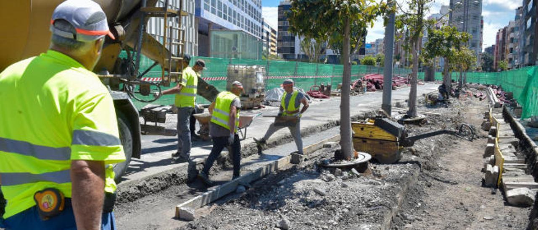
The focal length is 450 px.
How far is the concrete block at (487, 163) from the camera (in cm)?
903.9
